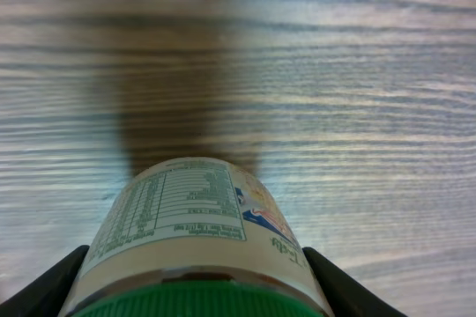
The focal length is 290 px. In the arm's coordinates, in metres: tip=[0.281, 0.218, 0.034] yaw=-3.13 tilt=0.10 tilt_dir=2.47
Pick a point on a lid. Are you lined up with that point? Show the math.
Lid: at (194, 298)
Where the gripper would land: (196, 191)
Error right in the picture: about -0.004 m
Error up in the picture: about 0.027 m (measured parallel to the ground, though from here the point appears below the landing spot)
Picture right, in the arm's axes = (cos(yaw), sin(yaw)) = (cos(-3.13), sin(-3.13)) = (-1.000, -0.012)
Picture up, in the arm's axes = (-sin(yaw), cos(yaw)) = (0.012, -1.000)
Move = error right * picture right + error up * picture up = -0.004 * (-1.000, -0.012) + 0.027 * (0.012, -1.000) = (0.004, -0.027) m
New position = tip + move = (0.281, 0.218) + (0.004, -0.027) = (0.285, 0.191) m
Length of the move = sqrt(0.004^2 + (-0.027)^2) = 0.027 m
Lined up (within 0.02 m)? 0.027 >= 0.02, so no
